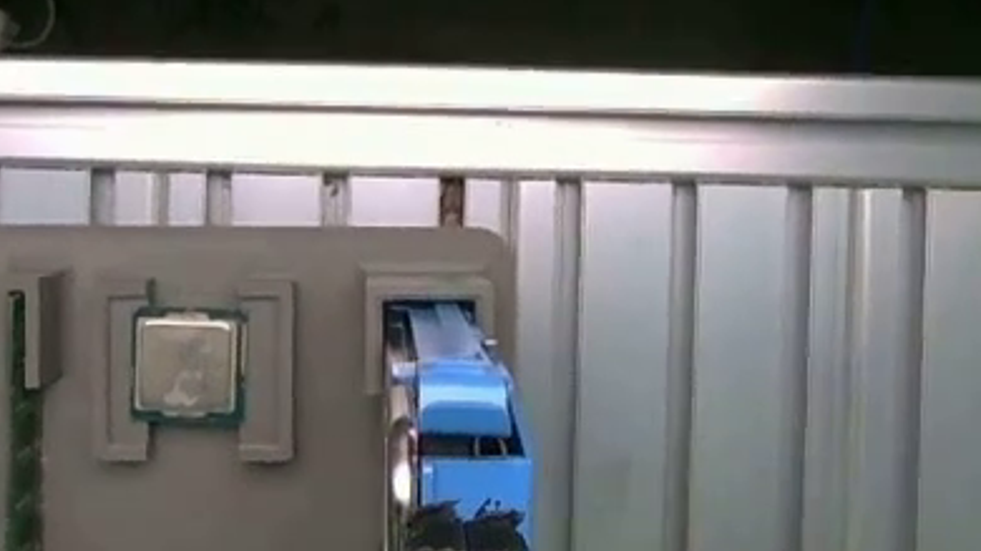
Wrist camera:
<question>open gripper how much for the square silver processor chip at x=189, y=350?</question>
<answer>Looks like 3.5 cm.</answer>
<question>How far into the scene is the square silver processor chip at x=189, y=350, counting from the camera?</question>
<answer>Depth: 31.7 cm.</answer>
